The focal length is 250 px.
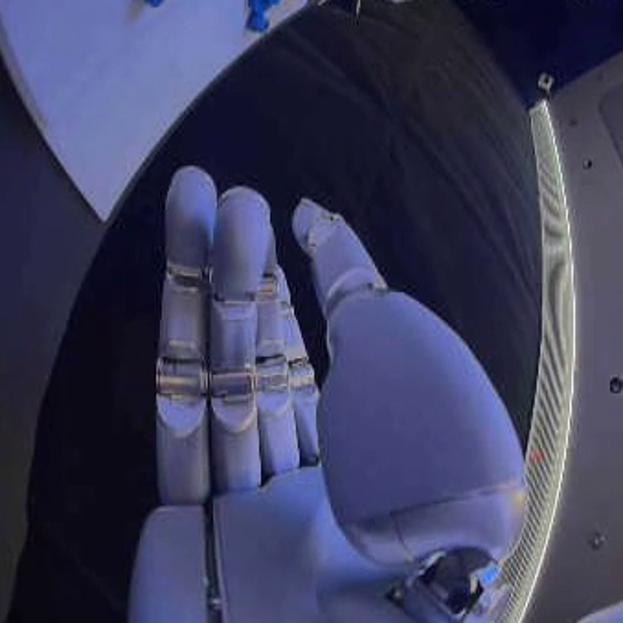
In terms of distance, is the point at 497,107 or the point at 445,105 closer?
the point at 445,105

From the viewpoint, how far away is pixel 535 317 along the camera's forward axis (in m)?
1.195

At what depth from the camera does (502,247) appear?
3.408ft

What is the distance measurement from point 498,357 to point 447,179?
712mm

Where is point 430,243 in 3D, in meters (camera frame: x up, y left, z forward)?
(0.197, -0.422, 0.799)

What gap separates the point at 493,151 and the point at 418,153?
795 mm

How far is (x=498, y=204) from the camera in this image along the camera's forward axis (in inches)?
41.84

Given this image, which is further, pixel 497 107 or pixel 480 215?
pixel 497 107

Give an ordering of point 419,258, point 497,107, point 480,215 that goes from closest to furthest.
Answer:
point 419,258, point 480,215, point 497,107

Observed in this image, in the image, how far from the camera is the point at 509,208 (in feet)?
3.693

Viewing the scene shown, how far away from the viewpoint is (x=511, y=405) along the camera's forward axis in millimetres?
982

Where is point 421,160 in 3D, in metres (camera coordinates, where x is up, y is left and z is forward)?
(0.464, -0.408, 0.810)

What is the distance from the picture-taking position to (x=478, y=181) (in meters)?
0.987

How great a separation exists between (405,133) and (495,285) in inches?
28.26

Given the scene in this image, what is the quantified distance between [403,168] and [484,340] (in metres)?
0.681

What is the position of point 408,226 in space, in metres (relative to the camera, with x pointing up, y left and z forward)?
(0.228, -0.321, 0.762)

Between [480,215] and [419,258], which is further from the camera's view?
[480,215]

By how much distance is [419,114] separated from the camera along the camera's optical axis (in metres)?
0.832

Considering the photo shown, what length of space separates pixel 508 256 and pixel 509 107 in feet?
4.336

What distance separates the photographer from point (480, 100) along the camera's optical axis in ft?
3.657

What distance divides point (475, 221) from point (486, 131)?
632 mm

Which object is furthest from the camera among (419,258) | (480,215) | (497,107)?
(497,107)

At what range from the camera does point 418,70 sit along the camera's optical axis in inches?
34.04
